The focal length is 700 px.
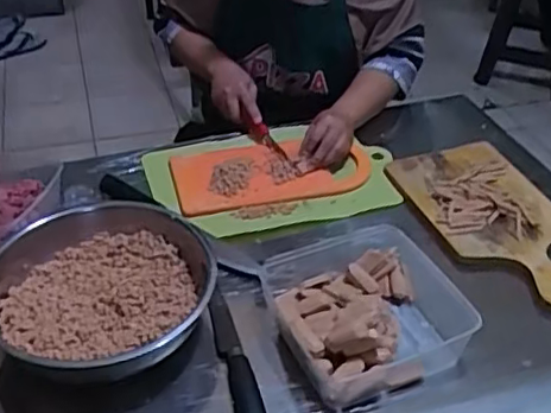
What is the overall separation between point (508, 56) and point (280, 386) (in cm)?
233.5

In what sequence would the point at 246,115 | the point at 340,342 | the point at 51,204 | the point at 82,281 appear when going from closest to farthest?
the point at 340,342, the point at 82,281, the point at 51,204, the point at 246,115

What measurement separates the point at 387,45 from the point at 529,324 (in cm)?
56.7

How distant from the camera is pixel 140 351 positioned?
2.349 ft

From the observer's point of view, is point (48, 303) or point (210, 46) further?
point (210, 46)

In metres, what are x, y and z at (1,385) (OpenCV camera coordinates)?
(-0.297, 0.194, 0.762)

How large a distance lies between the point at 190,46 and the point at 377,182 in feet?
1.60

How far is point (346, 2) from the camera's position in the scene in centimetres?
116.7

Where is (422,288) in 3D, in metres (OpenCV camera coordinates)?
(0.180, 0.101, 0.860)

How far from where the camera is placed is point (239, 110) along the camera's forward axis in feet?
3.82

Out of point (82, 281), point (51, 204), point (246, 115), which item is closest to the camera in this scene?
point (82, 281)

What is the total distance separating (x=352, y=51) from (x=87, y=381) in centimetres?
74.8

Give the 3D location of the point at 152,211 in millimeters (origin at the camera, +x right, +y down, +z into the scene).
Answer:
(-158, 7, 906)

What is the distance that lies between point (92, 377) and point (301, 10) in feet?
2.25

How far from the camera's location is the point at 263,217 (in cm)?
99.3

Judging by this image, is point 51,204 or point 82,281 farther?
point 51,204

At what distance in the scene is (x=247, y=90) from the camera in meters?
1.14

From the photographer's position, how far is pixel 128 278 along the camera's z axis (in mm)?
850

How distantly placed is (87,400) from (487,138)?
2.532 feet

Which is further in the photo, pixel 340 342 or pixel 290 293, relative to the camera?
pixel 290 293

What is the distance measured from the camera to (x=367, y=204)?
102.6 cm

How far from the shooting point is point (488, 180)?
1.04 meters

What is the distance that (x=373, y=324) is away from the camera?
0.74 meters
